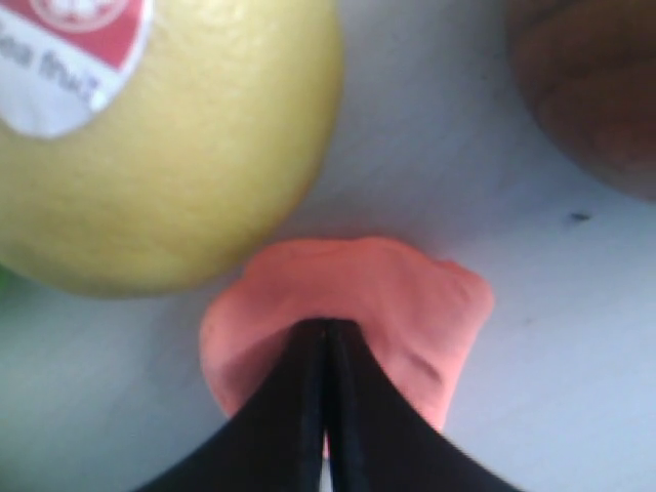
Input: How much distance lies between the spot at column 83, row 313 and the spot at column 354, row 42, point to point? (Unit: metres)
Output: 0.087 meters
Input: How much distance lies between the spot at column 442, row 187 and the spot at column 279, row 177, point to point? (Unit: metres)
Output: 0.060 meters
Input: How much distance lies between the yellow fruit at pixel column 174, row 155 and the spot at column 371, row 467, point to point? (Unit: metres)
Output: 0.044 meters
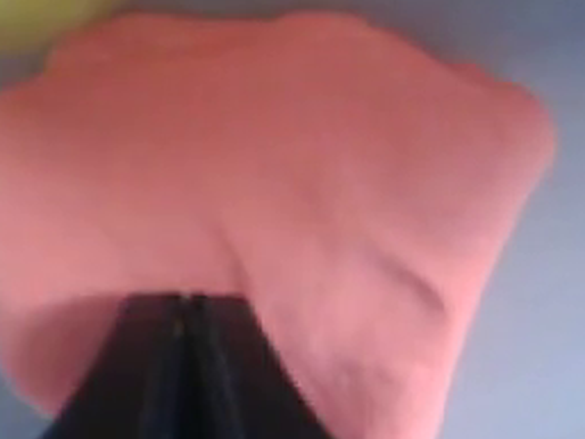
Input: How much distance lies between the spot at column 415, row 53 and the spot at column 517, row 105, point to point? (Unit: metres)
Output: 0.012 meters
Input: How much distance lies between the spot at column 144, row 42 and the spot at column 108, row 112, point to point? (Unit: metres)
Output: 0.009 meters
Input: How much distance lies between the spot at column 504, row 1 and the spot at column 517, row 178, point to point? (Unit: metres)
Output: 0.021 meters
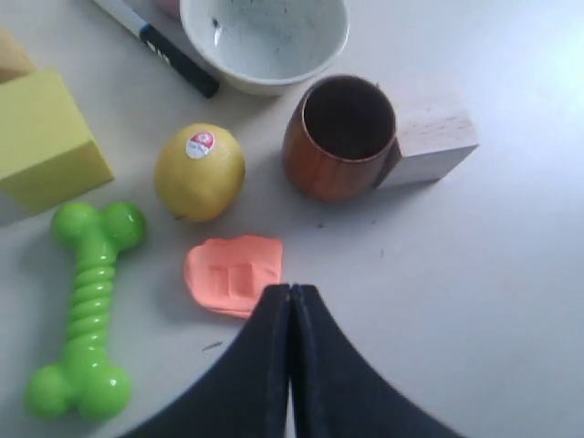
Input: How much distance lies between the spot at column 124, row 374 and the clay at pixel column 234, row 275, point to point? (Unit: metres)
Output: 0.090 meters
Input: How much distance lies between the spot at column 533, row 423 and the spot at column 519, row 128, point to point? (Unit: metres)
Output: 0.245 meters
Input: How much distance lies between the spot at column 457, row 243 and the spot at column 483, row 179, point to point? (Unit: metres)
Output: 0.066 meters
